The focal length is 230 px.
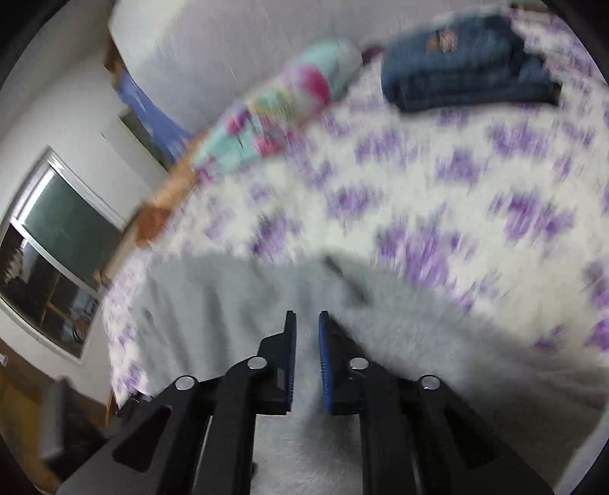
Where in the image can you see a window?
(50, 259)

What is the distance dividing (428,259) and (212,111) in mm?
1044

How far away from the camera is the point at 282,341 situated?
97 millimetres

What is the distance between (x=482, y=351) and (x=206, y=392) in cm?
11.8

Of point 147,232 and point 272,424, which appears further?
point 147,232

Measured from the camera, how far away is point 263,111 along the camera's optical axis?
1.075ft

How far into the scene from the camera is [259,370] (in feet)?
0.246

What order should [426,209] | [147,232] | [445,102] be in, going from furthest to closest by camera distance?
[147,232] → [445,102] → [426,209]

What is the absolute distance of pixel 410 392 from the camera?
0.066 metres

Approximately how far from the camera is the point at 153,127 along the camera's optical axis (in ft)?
3.667

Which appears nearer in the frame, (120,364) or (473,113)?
(473,113)

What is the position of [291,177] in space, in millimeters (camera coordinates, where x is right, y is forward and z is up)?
(-20, 303, 110)

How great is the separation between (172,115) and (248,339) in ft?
3.960

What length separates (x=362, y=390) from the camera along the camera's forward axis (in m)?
0.068

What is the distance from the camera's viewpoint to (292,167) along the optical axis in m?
0.314

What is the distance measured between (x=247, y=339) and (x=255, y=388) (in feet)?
0.297

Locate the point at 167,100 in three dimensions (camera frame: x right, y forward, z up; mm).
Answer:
(-650, 765, 747)

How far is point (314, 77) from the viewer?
1.187ft
